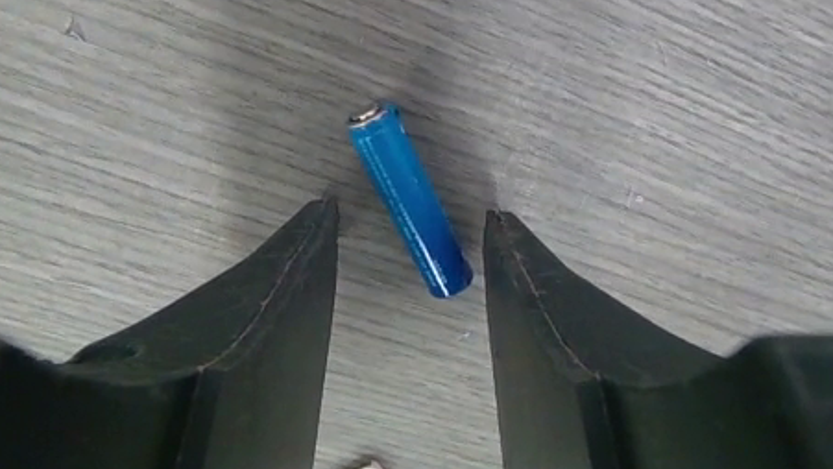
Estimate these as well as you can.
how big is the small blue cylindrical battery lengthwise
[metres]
0.043 m end to end.
